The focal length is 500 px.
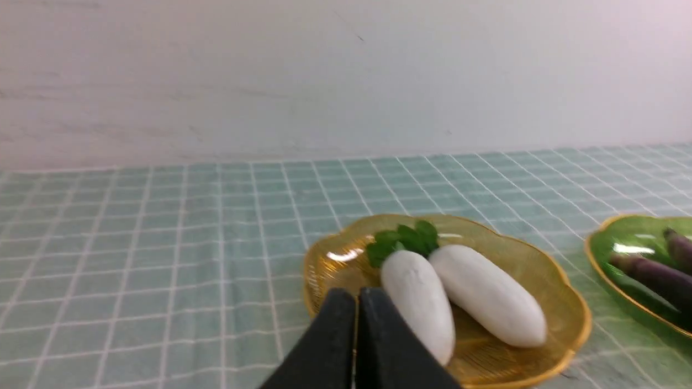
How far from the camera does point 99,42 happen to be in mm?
665

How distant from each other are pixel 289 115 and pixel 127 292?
38.5 cm

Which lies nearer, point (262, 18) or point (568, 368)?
point (568, 368)

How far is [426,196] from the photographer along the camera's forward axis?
702mm

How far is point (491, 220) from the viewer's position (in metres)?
0.644

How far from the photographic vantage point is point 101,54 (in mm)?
673

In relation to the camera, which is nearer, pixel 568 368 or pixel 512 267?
pixel 568 368

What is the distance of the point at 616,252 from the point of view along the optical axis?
0.533m

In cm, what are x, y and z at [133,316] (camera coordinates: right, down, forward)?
(-18.8, 10.9, 44.3)

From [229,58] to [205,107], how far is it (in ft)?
0.268

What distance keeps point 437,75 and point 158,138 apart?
1.434 ft

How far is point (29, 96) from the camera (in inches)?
26.70

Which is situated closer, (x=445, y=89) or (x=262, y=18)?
(x=262, y=18)

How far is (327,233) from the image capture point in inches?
23.22

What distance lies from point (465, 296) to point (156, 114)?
52.0 centimetres

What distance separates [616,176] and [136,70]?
2.474ft

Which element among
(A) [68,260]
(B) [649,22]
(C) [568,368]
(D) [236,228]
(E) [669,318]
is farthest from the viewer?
(B) [649,22]

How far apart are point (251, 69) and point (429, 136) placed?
31.0cm

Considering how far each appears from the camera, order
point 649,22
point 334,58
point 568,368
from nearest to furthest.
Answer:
point 568,368, point 334,58, point 649,22

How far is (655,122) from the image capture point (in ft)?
3.004

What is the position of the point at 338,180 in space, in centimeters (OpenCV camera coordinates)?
(-1.1, -2.0, 72.9)

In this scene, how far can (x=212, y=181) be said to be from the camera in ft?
2.311

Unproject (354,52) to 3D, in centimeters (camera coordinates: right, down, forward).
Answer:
(1.2, -21.1, 74.6)
